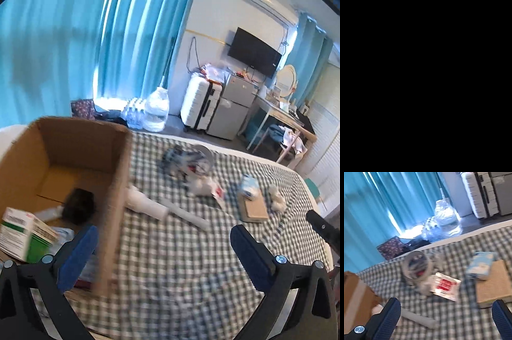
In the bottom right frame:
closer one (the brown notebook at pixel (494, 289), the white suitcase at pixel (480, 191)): brown notebook
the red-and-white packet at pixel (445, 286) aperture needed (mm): 73
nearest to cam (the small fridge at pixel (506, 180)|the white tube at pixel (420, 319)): white tube
